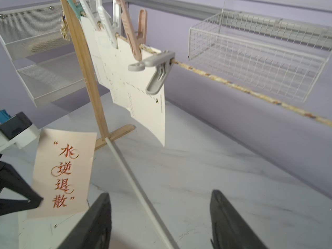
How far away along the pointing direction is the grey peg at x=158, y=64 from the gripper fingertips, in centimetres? About 9.9 cm.
